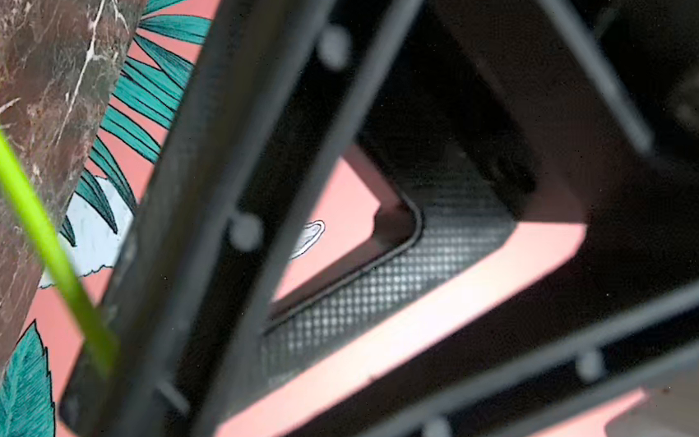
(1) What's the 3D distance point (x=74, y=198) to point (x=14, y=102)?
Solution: The distance from point (x=74, y=198) to point (x=14, y=102) is 8.5 in.
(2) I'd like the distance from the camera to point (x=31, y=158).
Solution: From where the picture was taken, point (x=31, y=158) is about 18.7 in away.
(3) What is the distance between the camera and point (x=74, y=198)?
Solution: Relative to the camera, point (x=74, y=198) sits at a depth of 24.4 in.
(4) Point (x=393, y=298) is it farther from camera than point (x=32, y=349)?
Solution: No
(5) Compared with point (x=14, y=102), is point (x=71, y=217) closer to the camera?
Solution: No
